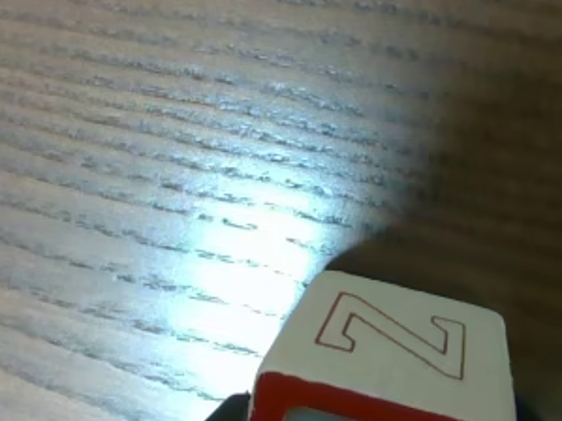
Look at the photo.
point 232,376/point 476,245 closer to camera - Point 476,245
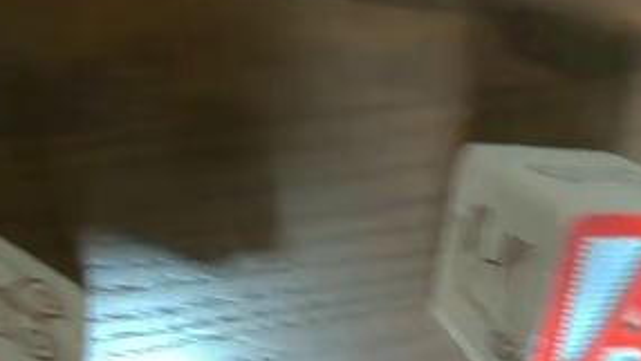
point 456,234/point 563,317 closer to camera - Point 563,317
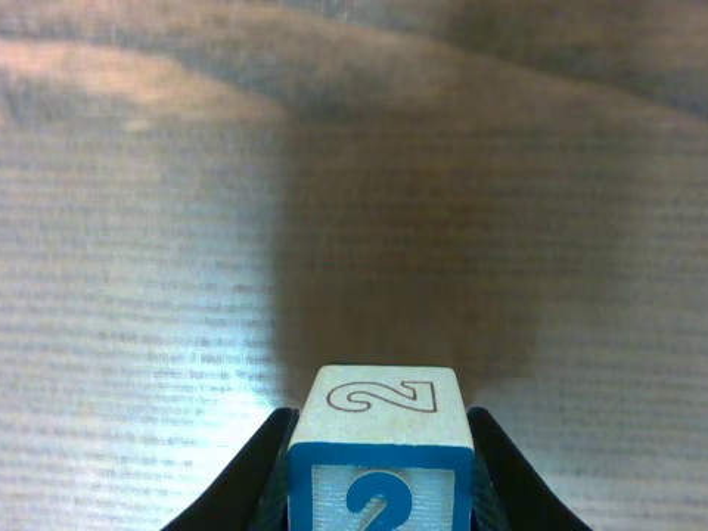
point 266,456/point 362,280 closer to camera - Point 266,456
